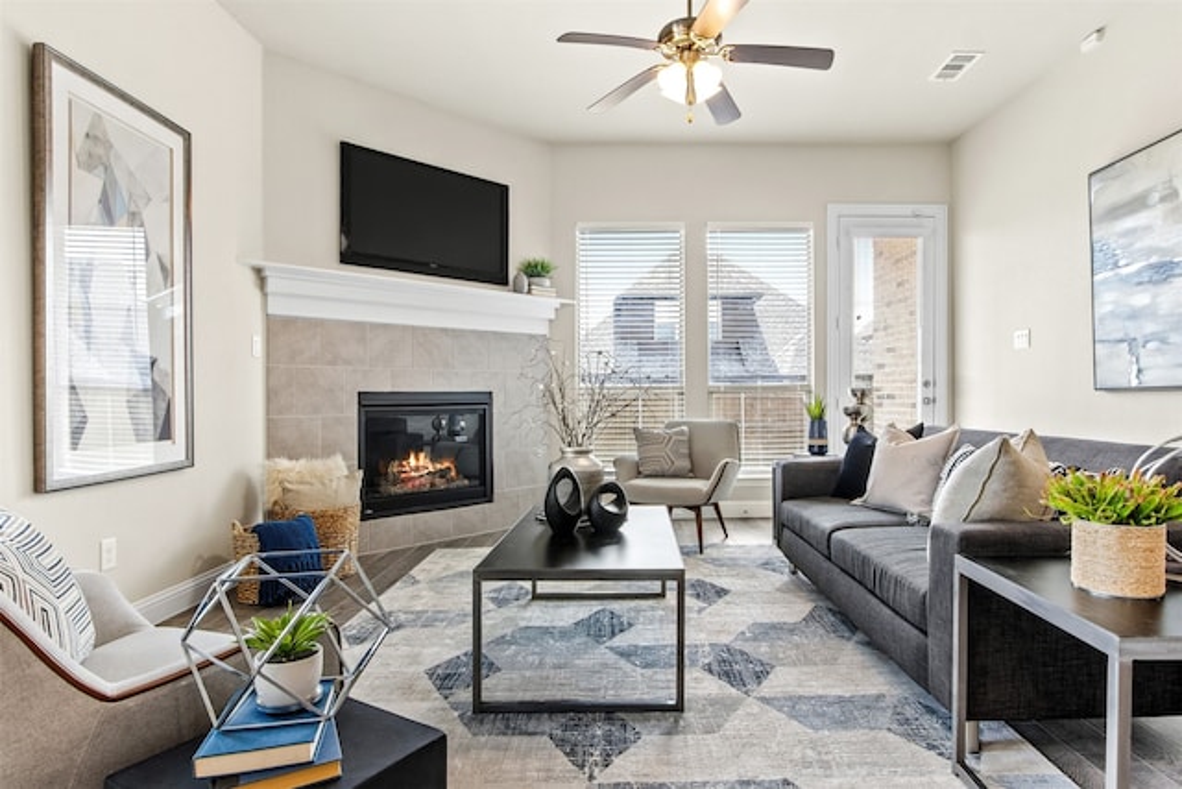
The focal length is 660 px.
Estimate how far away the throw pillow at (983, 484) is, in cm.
193.8
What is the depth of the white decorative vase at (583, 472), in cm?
285.4
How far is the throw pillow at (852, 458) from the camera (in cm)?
346.1
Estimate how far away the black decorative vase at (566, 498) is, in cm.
248.2
